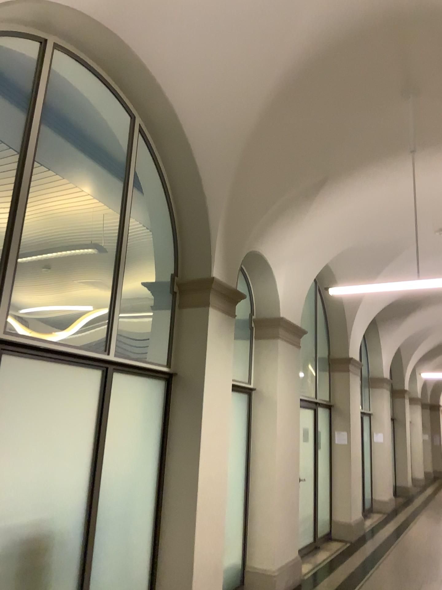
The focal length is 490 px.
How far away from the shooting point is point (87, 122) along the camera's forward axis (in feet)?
14.9

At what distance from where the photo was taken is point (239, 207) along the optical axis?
472 cm

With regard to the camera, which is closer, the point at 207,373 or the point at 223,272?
the point at 207,373

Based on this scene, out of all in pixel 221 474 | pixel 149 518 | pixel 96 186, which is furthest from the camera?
pixel 221 474

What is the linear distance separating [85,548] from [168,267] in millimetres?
2487

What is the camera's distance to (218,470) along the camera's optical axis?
4371 mm

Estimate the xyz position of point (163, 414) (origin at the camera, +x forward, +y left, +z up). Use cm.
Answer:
(429, 50, -110)

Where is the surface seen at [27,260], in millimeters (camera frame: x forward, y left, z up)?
(3020, 1187, 174)

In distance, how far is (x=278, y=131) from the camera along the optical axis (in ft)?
14.5

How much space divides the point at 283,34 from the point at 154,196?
1740mm

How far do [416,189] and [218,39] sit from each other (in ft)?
6.92

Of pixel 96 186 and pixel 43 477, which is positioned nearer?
pixel 43 477

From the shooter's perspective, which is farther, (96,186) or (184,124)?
(184,124)

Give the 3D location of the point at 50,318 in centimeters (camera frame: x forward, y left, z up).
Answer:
(319, 110, -19)

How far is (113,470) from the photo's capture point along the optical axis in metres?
3.62

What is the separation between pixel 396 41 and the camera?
12.4ft

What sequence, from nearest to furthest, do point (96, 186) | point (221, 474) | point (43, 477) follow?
1. point (43, 477)
2. point (96, 186)
3. point (221, 474)

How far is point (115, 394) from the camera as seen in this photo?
3.72 metres

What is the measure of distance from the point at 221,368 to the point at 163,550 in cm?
156

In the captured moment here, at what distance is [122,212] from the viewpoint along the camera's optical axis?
3.97 m

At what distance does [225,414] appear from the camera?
4547mm

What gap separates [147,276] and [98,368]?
1.04m

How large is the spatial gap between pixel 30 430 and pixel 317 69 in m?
3.43
